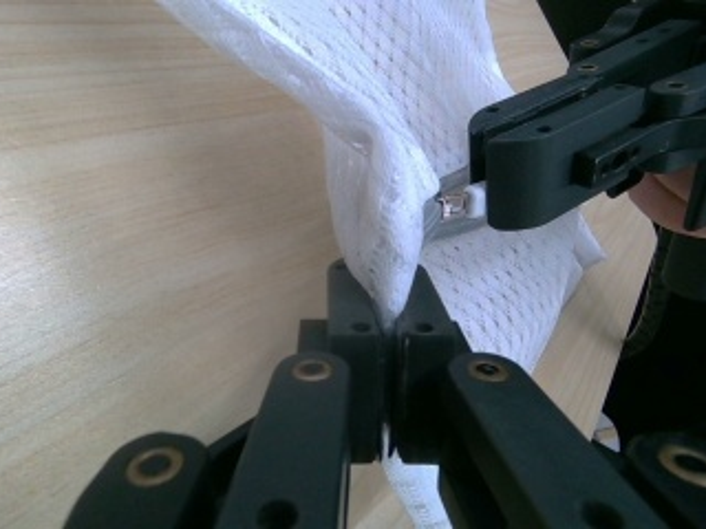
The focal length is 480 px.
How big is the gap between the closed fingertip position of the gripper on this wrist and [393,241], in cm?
2.6

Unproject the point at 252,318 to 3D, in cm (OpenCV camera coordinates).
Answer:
(-2.7, 1.5, 12.9)

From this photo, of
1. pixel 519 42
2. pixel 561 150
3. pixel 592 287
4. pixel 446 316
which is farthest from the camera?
pixel 519 42

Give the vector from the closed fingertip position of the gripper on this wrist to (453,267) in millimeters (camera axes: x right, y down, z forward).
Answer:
(28, -7, 37)

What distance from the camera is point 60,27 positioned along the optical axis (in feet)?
0.374

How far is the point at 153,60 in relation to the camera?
13.1cm

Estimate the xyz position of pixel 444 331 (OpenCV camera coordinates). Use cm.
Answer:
(1.5, 1.1, 8.0)

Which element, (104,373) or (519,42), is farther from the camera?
(519,42)

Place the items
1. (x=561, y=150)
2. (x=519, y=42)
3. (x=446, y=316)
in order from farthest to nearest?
(x=519, y=42) > (x=561, y=150) > (x=446, y=316)

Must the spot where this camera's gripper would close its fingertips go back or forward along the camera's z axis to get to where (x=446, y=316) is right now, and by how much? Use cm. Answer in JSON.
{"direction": "back", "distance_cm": 2.9}

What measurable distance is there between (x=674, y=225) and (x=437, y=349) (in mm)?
146

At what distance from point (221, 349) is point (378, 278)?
5.0cm

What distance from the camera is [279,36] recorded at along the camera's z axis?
8.6 centimetres

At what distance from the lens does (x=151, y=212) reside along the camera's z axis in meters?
0.117

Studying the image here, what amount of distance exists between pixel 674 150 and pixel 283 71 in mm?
95

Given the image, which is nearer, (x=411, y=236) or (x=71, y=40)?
(x=411, y=236)

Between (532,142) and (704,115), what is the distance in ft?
0.147

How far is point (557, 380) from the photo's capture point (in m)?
0.248

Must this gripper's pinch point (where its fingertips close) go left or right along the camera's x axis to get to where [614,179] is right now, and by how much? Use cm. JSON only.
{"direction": "right", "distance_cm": 5.8}

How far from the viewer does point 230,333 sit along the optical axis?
0.122m

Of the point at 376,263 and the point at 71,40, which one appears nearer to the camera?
the point at 376,263

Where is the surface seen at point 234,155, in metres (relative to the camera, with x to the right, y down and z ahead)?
(-0.036, -0.033, 0.142)

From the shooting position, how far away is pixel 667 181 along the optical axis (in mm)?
166

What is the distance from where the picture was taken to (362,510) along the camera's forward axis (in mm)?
128

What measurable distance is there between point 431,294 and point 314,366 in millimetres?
31

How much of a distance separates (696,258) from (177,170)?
191 mm

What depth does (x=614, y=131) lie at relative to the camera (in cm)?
11.2
